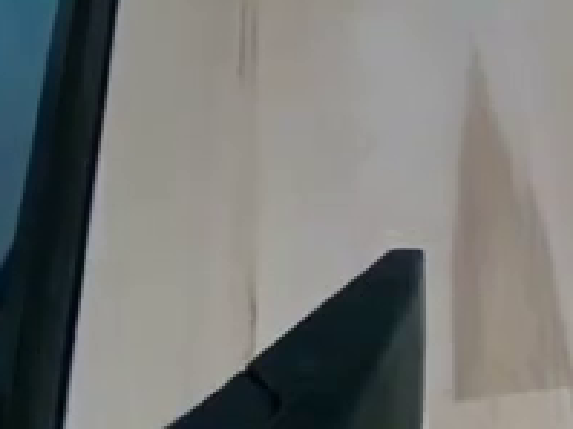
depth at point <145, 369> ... 262 mm.
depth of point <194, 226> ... 283 mm.
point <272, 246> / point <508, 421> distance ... 84 mm.
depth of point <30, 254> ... 292 mm.
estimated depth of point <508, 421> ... 229 mm.
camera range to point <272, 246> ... 273 mm.
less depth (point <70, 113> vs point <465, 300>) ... Point <465, 300>.
